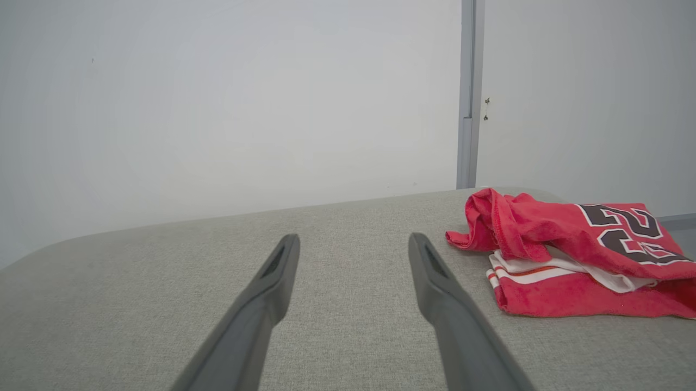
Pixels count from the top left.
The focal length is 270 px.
Along the camera's viewing axis, the spot at (638,51) is 59.8 centimeters out.
The spot at (612,43) appears at a camera distance of 59.3 centimeters.
From the viewpoint of this photo, the spot at (630,18) is 57.0 centimeters away.
The distance from the camera to the spot at (331,313) is 25.9 centimeters.
The spot at (638,51) and the spot at (433,93) sit about 52.5 centimeters from each other.
